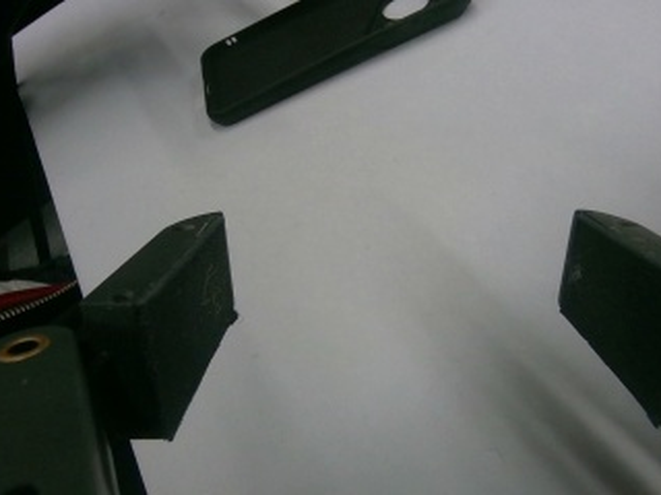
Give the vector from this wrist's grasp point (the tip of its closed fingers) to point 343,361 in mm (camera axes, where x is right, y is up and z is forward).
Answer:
(-12, -35, 51)

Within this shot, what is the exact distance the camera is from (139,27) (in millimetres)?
388

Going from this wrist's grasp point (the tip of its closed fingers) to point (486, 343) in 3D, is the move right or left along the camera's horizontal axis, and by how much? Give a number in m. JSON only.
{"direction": "right", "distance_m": 0.035}

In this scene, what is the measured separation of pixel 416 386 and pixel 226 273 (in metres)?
0.079

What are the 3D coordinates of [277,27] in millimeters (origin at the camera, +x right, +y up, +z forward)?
(-34, 147, 302)

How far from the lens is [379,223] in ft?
0.619

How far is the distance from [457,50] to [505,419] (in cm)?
18.5

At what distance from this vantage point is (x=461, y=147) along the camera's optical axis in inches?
7.67

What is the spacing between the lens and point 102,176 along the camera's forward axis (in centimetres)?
28.6

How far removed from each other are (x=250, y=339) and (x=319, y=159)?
3.70 inches

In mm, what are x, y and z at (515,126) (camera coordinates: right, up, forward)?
(81, 53, 190)

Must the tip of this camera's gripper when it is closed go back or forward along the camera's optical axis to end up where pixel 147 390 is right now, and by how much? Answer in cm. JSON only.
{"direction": "back", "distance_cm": 3.8}

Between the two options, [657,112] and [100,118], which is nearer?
[657,112]

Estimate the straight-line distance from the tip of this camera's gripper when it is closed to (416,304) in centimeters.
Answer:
5.6

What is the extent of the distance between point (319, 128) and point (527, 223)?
4.75 inches

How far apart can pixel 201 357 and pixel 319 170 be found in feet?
0.473

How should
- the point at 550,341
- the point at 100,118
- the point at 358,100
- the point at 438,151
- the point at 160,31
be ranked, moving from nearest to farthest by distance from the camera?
the point at 550,341 < the point at 438,151 < the point at 358,100 < the point at 100,118 < the point at 160,31

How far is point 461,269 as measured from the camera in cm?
16.4

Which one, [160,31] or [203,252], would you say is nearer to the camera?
[203,252]

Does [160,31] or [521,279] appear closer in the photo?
[521,279]

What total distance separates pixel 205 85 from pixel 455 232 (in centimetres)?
19.8

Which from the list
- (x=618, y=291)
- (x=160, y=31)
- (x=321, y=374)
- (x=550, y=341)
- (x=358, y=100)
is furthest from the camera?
(x=160, y=31)

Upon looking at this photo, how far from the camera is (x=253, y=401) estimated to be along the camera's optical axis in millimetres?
167

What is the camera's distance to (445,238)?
17.4 cm

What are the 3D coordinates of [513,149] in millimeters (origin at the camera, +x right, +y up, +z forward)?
(77, 42, 184)

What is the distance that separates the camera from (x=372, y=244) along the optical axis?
184mm

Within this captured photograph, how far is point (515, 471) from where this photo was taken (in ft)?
0.407
